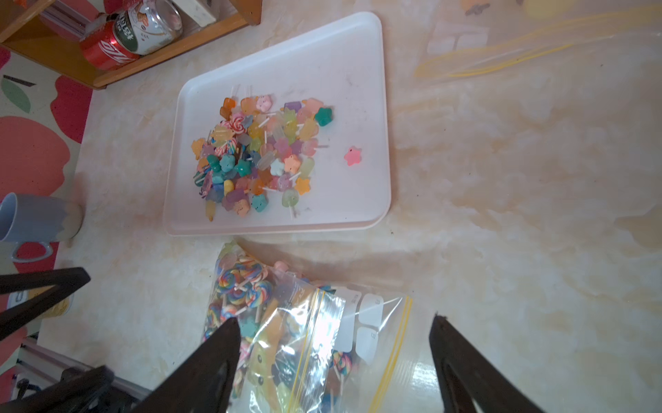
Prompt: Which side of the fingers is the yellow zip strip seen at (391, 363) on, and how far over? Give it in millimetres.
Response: Right 60 mm.

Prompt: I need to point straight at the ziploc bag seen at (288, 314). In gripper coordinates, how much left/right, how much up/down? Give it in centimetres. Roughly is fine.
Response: Left 5 cm, then down 11 cm.

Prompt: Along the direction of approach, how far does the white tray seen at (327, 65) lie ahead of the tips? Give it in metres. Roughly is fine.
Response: 0.31 m.

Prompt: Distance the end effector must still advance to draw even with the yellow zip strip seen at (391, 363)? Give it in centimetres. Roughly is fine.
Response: 8 cm.

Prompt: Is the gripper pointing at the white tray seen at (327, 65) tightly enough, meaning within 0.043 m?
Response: No.

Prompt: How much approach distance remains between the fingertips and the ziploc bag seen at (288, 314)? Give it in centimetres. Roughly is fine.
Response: 10 cm.

